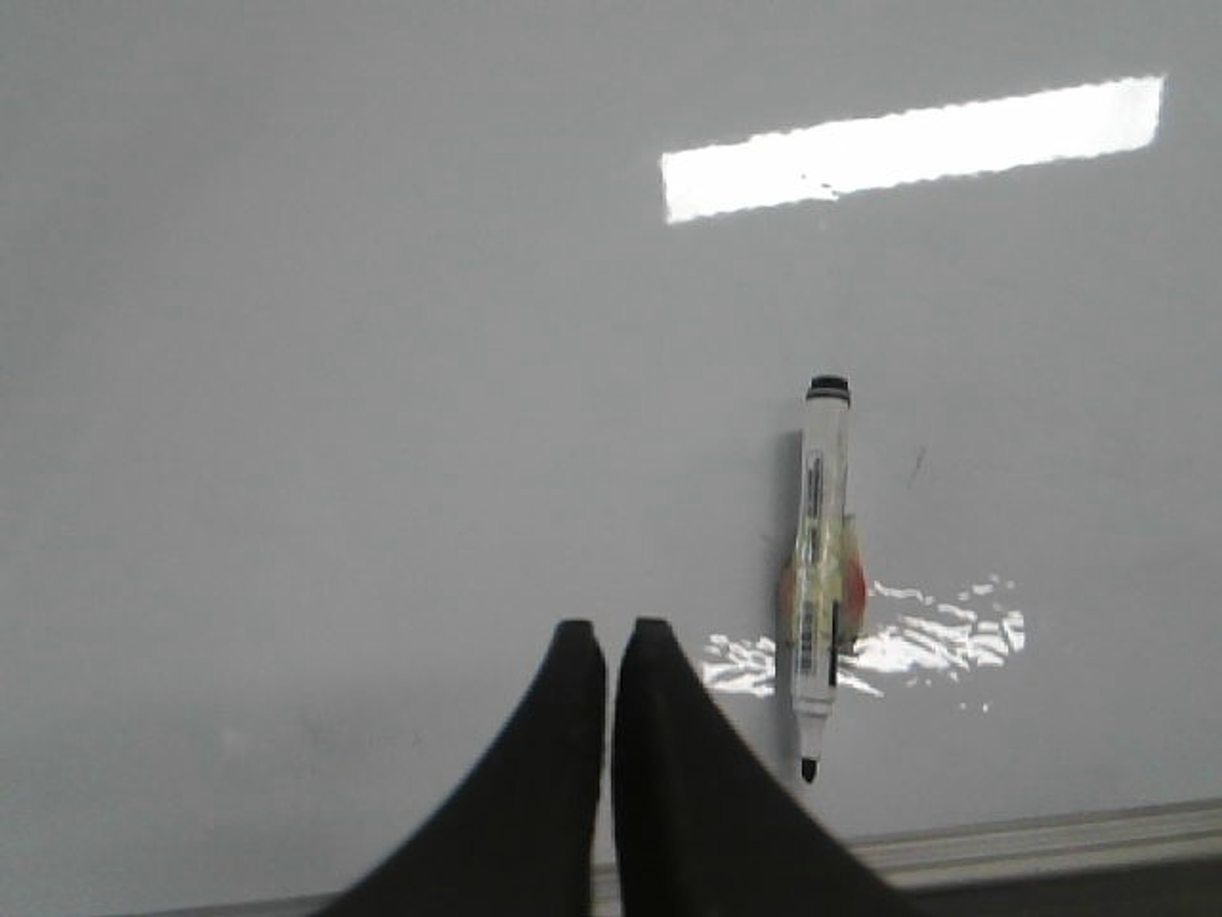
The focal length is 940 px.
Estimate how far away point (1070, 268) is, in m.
0.368
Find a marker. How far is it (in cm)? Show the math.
Position in the image: (821, 554)
Edge pixels: (810, 780), (826, 377)
Size in the image = √((826 - 810)² + (780 - 377)²) = 403 px
Physical size ≈ 13.5 cm
Distance from the camera = focal length · physical size / size in the image = 940 · 13.5 / 403 = 31.5 cm
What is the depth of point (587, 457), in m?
0.352
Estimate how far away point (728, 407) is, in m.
0.356
